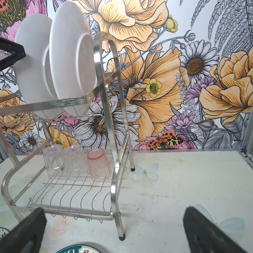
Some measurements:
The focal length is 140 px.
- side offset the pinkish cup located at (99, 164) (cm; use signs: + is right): -4
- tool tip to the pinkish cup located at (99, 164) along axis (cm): 28
